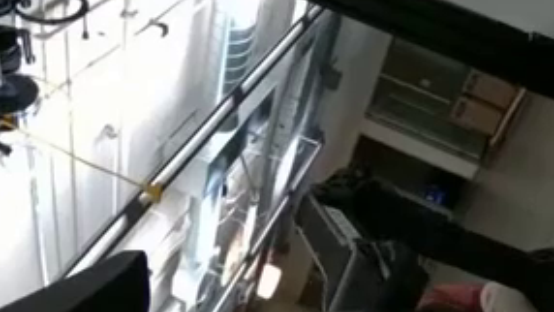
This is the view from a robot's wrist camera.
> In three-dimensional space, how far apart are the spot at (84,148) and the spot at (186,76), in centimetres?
112.5 cm
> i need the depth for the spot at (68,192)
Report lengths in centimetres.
397.8 cm
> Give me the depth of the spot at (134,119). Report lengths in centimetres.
428.5 cm
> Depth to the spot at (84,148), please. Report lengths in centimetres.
387.4 cm
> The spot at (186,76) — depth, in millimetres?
4721 mm
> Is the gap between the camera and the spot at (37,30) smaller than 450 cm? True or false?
True
